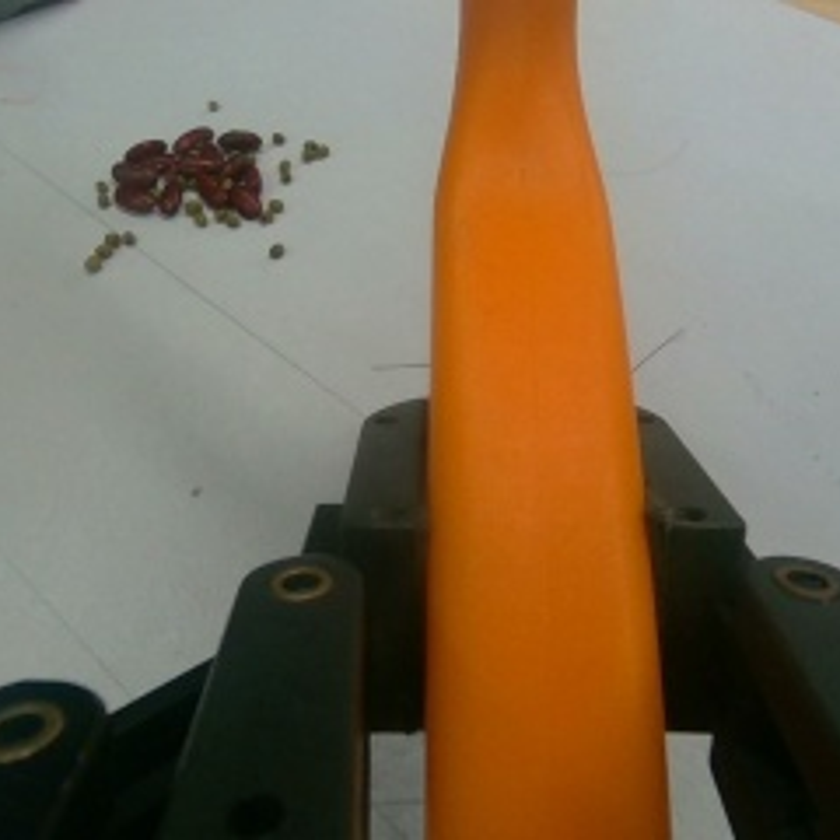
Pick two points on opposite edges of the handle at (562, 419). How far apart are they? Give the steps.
Actual span ≈ 2.4 cm
Opposite edges: (429, 424), (635, 417)
Span in pixels = √((635 − 429)² + (424 − 417)²) = 206 px
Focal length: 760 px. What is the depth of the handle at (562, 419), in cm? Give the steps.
Distance from the camera = focal length × actual span / span in pixels = 760 × 2.4 / 206 = 8.9 cm
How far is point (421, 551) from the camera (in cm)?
8.0
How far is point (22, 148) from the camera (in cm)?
28.5
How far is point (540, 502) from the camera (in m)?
0.081
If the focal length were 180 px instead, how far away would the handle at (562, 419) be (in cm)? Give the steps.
Distance from the camera = focal length × actual span / span in pixels = 180 × 2.4 / 206 = 2.1 cm
